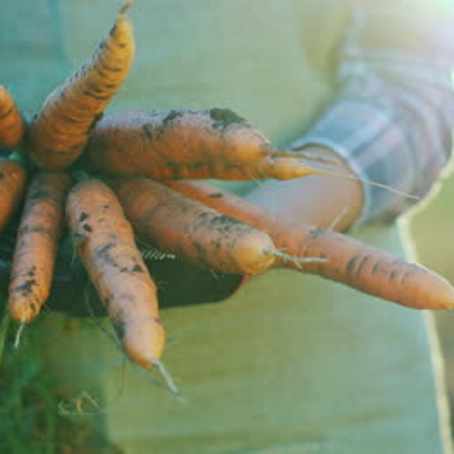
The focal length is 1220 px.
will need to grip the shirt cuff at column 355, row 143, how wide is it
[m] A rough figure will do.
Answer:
0.07
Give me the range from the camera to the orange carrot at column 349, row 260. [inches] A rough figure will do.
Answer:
26
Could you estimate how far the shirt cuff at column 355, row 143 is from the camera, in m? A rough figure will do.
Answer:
0.72
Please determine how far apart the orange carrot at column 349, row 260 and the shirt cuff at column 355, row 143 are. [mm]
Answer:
93
